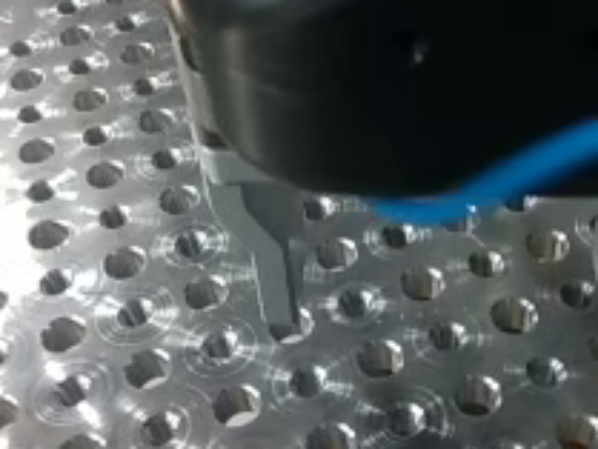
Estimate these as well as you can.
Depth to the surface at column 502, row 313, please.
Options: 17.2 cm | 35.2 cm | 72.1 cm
17.2 cm
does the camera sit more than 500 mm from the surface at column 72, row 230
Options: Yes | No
No
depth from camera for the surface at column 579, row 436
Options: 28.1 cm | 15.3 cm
15.3 cm
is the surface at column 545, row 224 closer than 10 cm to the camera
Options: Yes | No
No
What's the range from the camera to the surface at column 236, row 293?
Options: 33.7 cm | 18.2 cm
18.2 cm
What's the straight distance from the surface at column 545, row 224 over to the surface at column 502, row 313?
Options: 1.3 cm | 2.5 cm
2.5 cm
